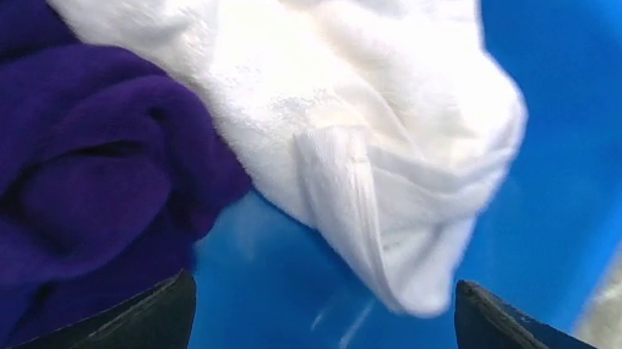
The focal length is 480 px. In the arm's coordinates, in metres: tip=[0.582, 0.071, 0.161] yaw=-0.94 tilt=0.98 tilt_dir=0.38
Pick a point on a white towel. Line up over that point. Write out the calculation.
White towel: at (332, 52)
Spot straight below the gripper: (253, 274)
Gap right in the image ≈ 0.019 m
Gap up in the image ≈ 0.099 m
Image right, in the arm's axes = (cos(yaw), sin(yaw)) = (cos(-0.94), sin(-0.94)) = (0.590, -0.808)
Image up, in the arm's axes = (-sin(yaw), cos(yaw)) = (0.808, 0.590)
Move = gap right * image right + gap up * image up = 0.019 * (0.590, -0.808) + 0.099 * (0.808, 0.590) = (0.091, 0.043) m
Target = tip + move = (0.582, 0.071) + (0.091, 0.043) = (0.673, 0.114) m
Distance to move = sqrt(0.091^2 + 0.043^2) = 0.101 m
Lined up before moving (within 0.02 m)? 0.101 >= 0.02, so no
